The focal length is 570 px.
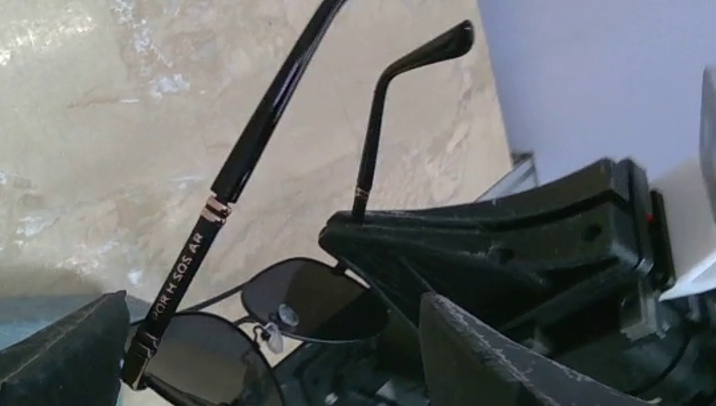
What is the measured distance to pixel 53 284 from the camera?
0.321m

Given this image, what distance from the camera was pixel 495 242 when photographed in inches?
9.12

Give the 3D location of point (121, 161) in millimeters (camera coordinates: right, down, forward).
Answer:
(-149, -26, 348)

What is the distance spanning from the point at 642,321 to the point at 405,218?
0.098 metres

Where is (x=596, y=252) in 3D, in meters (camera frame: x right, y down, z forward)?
(0.081, 0.017, 0.203)

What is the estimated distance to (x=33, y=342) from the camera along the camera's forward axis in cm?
9.9

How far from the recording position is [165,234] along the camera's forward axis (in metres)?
0.372

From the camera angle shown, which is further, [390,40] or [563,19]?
[563,19]

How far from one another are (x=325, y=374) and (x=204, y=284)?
0.136m

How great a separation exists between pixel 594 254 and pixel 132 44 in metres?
0.291

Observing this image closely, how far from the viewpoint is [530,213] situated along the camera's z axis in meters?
0.236

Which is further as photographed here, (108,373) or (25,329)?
(25,329)

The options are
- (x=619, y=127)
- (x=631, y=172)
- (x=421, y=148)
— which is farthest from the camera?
(x=619, y=127)

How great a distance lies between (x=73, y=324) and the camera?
4.30 inches

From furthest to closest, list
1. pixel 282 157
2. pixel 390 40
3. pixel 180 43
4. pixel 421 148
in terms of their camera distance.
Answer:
1. pixel 421 148
2. pixel 390 40
3. pixel 282 157
4. pixel 180 43

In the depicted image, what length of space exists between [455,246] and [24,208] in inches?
9.47

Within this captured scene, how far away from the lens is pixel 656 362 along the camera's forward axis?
0.228m

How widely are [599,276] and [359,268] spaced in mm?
99

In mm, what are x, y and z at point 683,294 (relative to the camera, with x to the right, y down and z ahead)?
(113, 32, 209)

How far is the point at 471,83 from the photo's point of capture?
612mm

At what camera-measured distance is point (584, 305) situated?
21.9 cm

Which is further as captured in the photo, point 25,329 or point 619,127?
point 619,127

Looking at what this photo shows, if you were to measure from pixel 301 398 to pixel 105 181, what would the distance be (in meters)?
0.232
